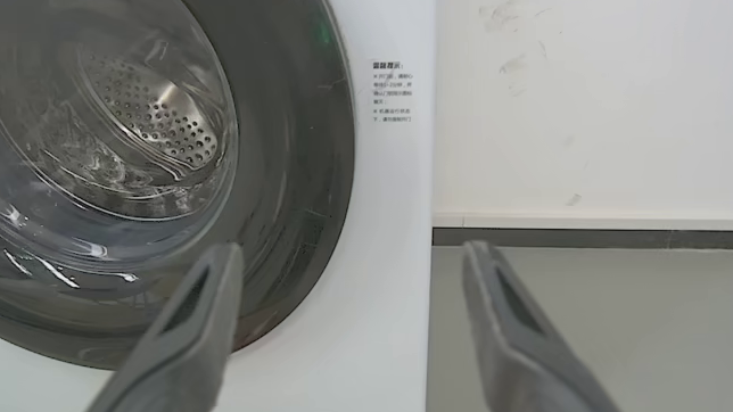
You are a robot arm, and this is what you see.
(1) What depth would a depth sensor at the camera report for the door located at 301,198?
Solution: Around 0.439 meters.
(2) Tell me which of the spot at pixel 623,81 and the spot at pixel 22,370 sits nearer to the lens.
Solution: The spot at pixel 22,370.
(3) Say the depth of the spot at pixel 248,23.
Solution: Around 0.388 meters.
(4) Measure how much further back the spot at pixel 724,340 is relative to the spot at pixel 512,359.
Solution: Around 0.811 meters.
